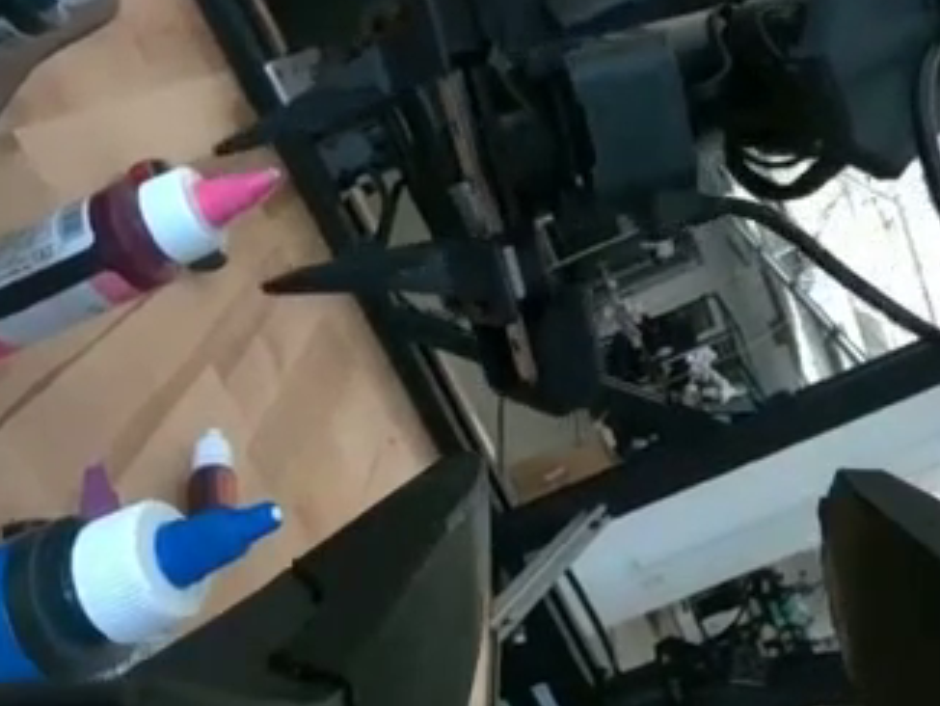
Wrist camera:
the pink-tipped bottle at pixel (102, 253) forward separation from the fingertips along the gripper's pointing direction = 17.9 cm.
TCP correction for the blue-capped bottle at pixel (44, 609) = 12.1 cm left, 6.4 cm down.
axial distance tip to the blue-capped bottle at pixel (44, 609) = 6.5 cm.
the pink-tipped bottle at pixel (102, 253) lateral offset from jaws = 15.6 cm left.
